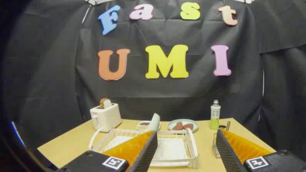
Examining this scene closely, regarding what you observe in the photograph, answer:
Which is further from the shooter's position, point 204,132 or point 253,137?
point 204,132

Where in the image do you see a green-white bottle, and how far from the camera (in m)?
(215, 114), 0.620 m

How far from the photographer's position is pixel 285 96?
18.86 inches

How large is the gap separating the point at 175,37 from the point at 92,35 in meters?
0.776

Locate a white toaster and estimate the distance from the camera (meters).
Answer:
(106,116), 0.666 meters

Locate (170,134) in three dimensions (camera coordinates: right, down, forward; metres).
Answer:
(0.078, 0.296, 0.612)

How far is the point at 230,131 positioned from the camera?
540mm

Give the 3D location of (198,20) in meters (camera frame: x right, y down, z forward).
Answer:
(0.335, -0.636, 0.847)

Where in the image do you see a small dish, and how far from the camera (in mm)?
(145, 124), 762 mm

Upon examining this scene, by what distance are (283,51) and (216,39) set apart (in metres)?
0.570

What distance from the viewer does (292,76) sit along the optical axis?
0.398 meters

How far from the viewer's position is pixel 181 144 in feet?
1.618

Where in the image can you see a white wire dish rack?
(184, 151)

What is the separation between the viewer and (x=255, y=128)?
0.795 metres

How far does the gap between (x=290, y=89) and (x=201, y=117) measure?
0.744 meters

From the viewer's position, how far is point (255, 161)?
1.84 inches

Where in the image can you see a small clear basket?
[215,147]

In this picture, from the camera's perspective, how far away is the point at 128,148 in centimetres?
10.4

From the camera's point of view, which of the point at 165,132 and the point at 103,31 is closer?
the point at 165,132

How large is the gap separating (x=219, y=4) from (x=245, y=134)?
1257 mm

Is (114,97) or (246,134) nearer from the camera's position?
(246,134)

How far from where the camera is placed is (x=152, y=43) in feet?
3.009
